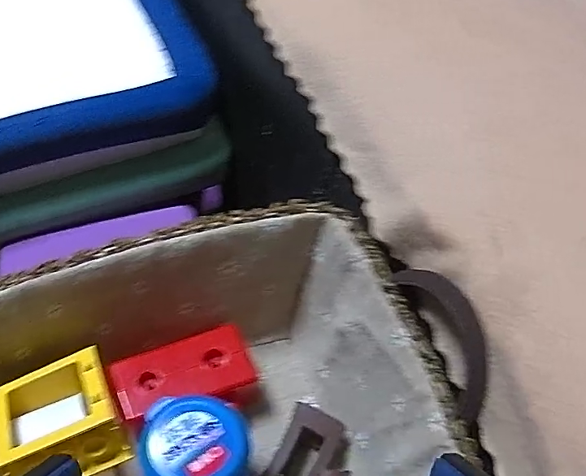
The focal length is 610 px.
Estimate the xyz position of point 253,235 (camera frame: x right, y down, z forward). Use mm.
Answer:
(-20, -1, 306)

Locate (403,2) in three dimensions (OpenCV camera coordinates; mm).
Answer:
(72, -154, 371)

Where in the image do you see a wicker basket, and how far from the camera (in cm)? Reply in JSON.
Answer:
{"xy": [361, 313], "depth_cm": 30.2}

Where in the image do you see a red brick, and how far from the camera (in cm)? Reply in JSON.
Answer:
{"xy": [186, 369], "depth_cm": 30.6}

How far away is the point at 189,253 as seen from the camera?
299 millimetres

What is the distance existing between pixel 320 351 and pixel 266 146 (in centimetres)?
14.4

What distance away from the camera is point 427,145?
11.87 inches

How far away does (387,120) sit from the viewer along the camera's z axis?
0.32 meters

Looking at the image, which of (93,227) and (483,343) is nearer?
(483,343)

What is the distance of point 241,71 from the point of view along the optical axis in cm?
41.0

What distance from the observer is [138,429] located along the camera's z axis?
0.942 feet

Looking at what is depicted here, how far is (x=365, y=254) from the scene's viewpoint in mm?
299

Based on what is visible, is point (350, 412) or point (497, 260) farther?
point (350, 412)

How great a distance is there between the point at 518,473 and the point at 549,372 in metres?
0.05

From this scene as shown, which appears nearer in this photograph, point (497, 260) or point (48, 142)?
point (497, 260)

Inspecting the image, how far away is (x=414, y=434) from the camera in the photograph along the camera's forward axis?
10.53 inches

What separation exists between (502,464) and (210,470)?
5.11 inches

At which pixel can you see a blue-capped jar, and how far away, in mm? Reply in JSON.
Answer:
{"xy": [194, 455], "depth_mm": 241}

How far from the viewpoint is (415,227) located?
0.934 ft

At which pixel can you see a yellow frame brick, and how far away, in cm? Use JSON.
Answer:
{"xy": [52, 414], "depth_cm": 27.7}
